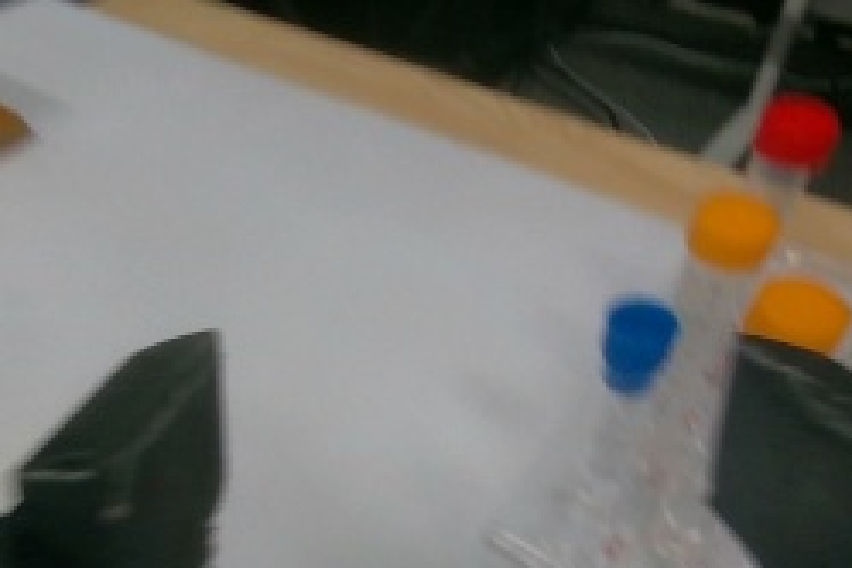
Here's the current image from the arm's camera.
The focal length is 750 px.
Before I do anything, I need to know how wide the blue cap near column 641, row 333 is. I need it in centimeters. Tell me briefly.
Maybe 1.2 centimetres.
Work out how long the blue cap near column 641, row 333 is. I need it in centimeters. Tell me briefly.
2.3 centimetres end to end.
